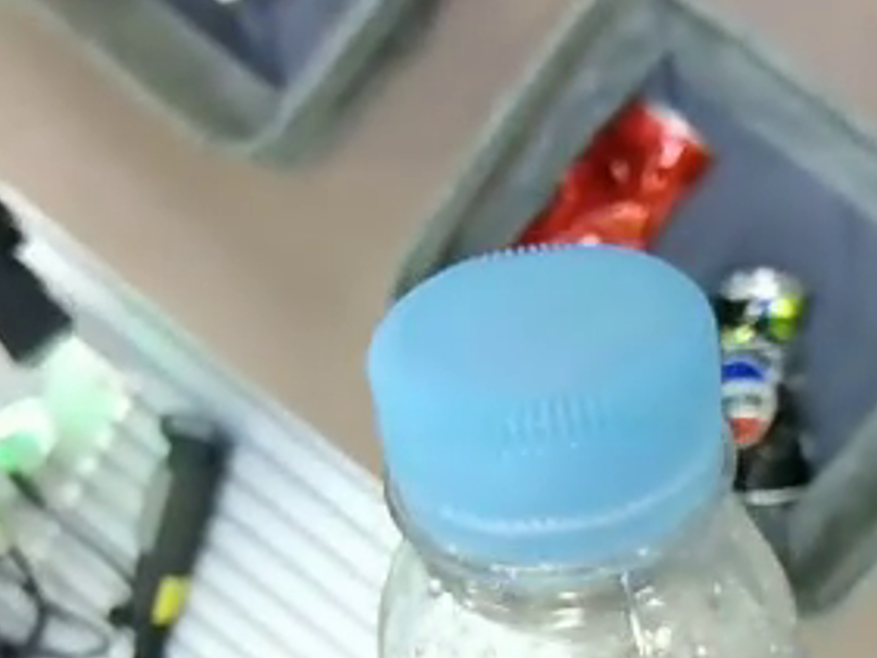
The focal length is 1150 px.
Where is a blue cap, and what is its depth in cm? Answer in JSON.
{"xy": [544, 382], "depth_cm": 9.0}
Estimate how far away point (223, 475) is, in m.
0.853
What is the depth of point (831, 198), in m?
0.576
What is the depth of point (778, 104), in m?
0.566
